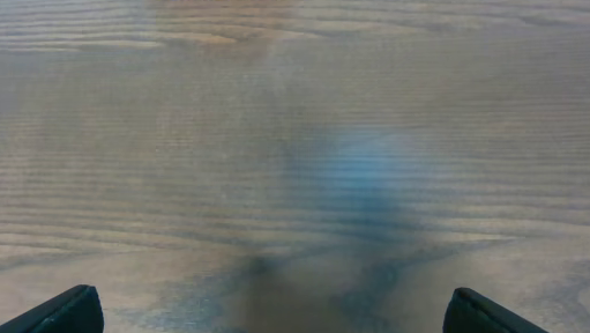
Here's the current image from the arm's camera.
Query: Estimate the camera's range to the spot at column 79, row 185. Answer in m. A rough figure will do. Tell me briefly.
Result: Estimated at 0.24 m.
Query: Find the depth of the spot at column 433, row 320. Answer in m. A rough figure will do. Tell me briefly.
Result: It's about 0.20 m away.
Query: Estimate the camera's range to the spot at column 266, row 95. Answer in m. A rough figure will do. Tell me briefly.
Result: The spot at column 266, row 95 sits about 0.28 m away.
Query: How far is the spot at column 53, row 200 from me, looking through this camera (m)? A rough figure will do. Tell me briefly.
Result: Around 0.24 m.
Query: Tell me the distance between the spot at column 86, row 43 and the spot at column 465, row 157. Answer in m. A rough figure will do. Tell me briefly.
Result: About 0.32 m, straight-line.
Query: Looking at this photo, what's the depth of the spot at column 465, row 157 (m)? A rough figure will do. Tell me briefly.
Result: 0.25 m.
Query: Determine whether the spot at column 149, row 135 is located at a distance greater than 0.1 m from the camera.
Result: yes
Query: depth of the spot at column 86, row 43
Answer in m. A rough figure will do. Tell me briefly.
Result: Close to 0.32 m.
